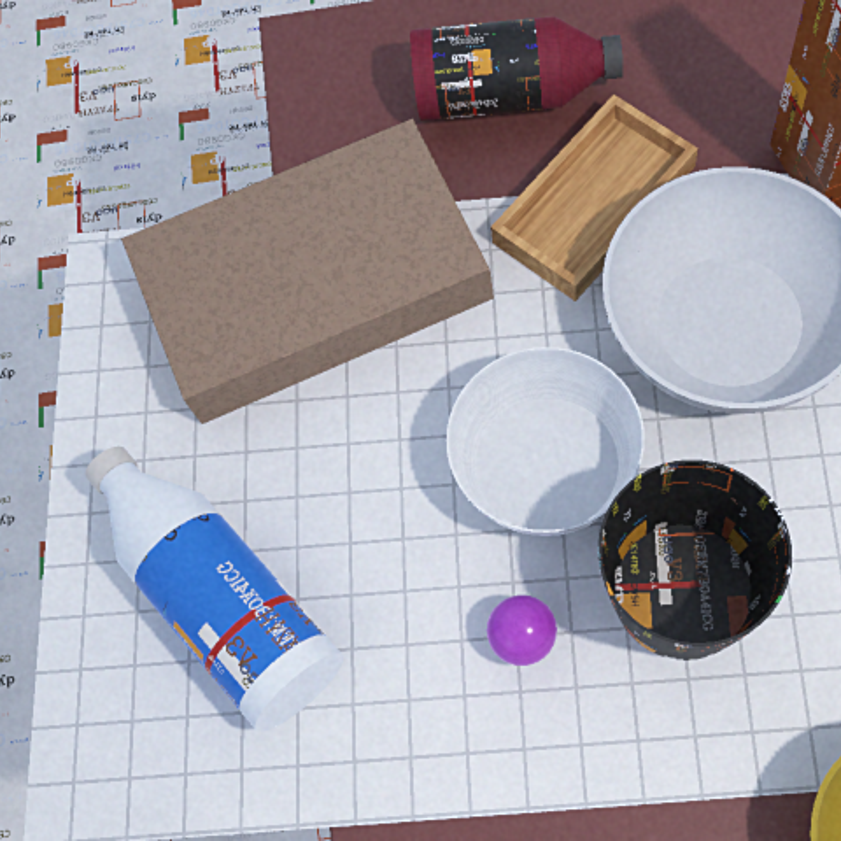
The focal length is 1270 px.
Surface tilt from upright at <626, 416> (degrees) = 14
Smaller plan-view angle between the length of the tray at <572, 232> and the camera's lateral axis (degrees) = 49
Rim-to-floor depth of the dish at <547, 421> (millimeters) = 49
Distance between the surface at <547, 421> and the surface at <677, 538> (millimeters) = 116
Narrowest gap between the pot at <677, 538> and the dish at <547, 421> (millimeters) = 8
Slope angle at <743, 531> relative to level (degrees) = 83
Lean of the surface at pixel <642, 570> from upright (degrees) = 90
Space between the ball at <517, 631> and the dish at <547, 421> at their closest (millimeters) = 37
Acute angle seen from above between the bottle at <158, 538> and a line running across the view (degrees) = 49
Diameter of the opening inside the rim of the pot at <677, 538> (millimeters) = 105
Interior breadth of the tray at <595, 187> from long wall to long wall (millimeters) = 62
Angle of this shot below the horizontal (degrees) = 67
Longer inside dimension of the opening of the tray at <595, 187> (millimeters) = 126
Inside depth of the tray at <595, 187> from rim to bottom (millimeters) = 17
